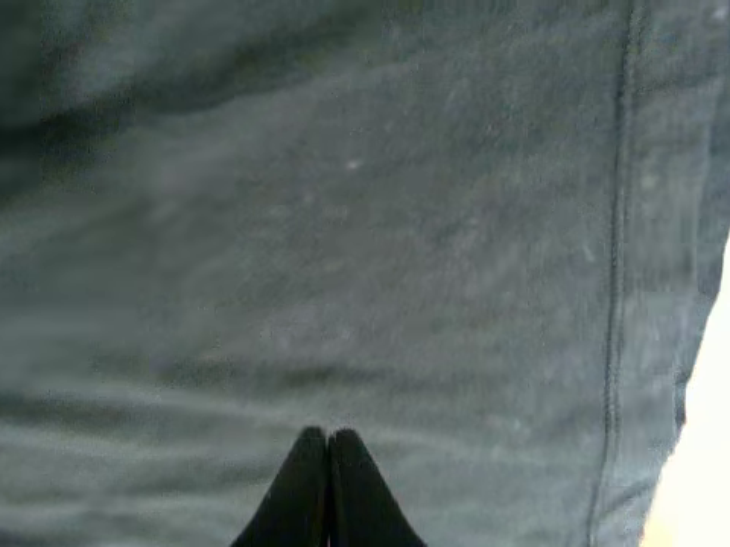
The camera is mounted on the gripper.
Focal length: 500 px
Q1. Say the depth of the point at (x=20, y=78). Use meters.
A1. 0.132 meters

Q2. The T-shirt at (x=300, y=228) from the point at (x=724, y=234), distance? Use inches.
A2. 5.3 inches

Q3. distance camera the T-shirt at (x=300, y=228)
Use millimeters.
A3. 158 millimeters

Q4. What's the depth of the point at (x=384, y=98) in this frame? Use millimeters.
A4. 140 millimeters

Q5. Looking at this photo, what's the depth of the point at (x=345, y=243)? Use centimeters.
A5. 16.1 centimeters

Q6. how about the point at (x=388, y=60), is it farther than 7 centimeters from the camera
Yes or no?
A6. Yes

